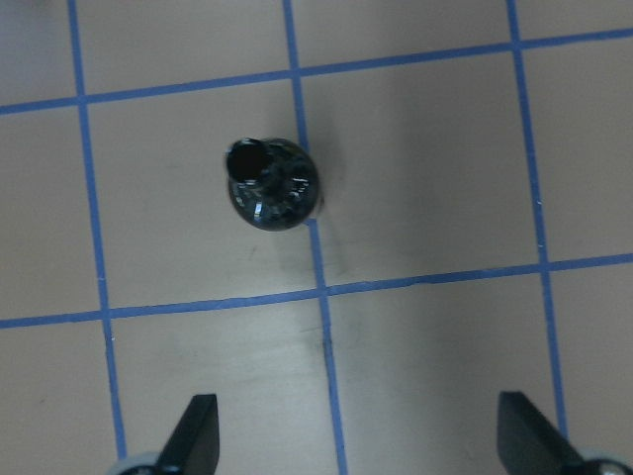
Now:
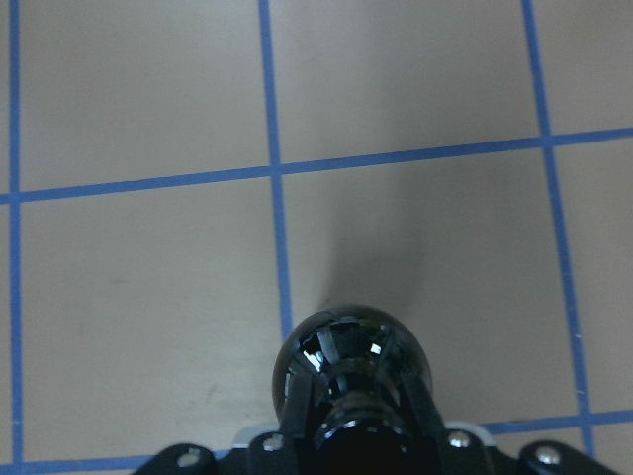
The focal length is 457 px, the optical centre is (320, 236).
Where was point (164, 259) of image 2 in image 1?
[209, 149]
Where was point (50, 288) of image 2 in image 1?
[118, 174]
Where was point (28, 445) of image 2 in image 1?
[112, 296]
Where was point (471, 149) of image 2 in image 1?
[454, 53]
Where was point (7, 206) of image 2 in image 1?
[76, 107]
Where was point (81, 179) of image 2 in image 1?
[136, 85]
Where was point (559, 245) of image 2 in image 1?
[522, 130]
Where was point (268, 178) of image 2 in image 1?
[289, 80]
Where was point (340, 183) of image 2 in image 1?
[348, 83]
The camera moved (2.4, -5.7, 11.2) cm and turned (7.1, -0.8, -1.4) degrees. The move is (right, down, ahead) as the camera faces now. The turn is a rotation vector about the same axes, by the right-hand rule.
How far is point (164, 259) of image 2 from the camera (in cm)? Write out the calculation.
Match in image 1: (209, 149)
Lens distortion: small
Without the rotation = (209, 149) rotated by (-7.1, 0.8, 1.4) degrees = (219, 204)
Parallax in x = 219 - 164 = 55 px
Pixels from centre = 219 - 320 = -101 px
Depth = (focal length * move right - pixels from centre * move ahead) / parallax = (457 * 2.4 - (-101) * 11.2) / 55 = (1096.8 - (-1131.2)) / 55 = 2228 / 55 = 40.5 cm
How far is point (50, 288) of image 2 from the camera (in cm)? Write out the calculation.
Match in image 1: (118, 174)
Lens distortion: small
Without the rotation = (118, 174) rotated by (-7.1, 0.8, 1.4) degrees = (128, 226)
Parallax in x = 128 - 50 = 78 px
Pixels from centre = 128 - 320 = -192 px
Depth = (focal length * move right - pixels from centre * move ahead) / parallax = (457 * 2.4 - (-192) * 11.2) / 78 = (1096.8 - (-2150.4)) / 78 = 3247.2 / 78 = 41.6 cm
